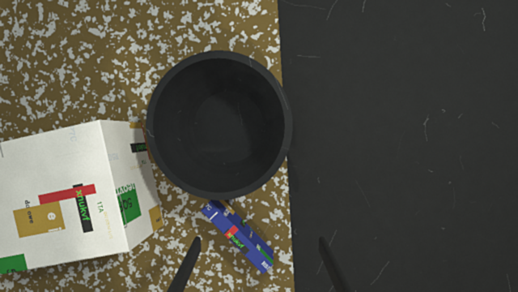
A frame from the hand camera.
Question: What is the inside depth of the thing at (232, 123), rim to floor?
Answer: 1.3 inches

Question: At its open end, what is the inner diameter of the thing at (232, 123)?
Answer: 3.2 inches

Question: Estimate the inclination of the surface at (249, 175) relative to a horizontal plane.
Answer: 68°

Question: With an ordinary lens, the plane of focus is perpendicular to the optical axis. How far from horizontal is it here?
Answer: 6°

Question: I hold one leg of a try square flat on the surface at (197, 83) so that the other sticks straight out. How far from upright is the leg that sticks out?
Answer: 64°

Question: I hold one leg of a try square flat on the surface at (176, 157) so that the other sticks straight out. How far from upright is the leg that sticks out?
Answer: 68°

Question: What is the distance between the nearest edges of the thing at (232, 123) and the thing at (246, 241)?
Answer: 0.4 inches

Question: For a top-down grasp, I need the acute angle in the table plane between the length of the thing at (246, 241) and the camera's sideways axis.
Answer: 45°

